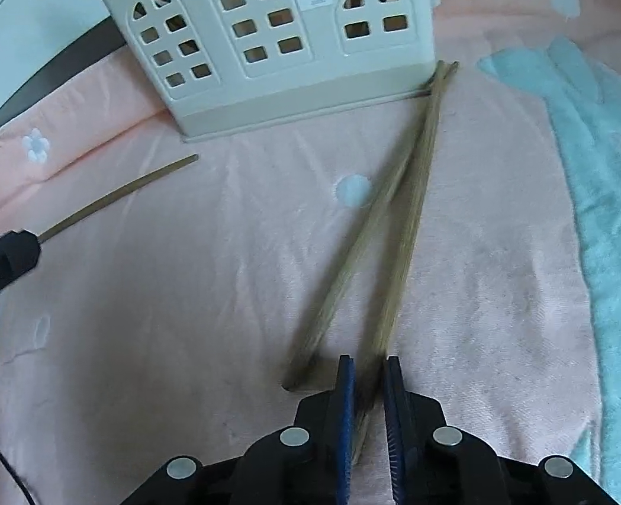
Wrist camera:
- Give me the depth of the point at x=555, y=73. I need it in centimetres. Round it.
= 20
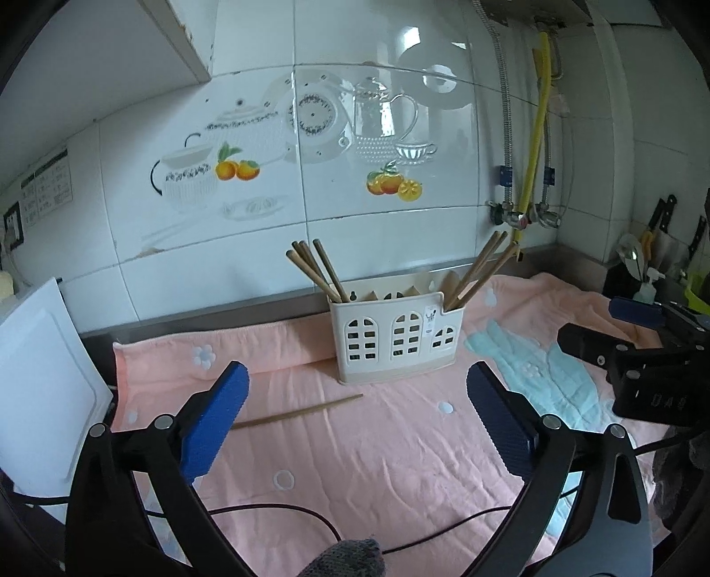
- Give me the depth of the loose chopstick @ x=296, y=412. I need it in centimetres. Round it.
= 35
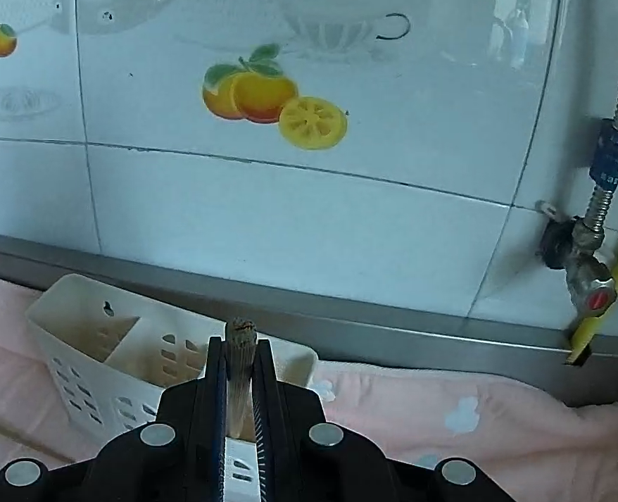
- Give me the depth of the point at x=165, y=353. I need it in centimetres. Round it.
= 30
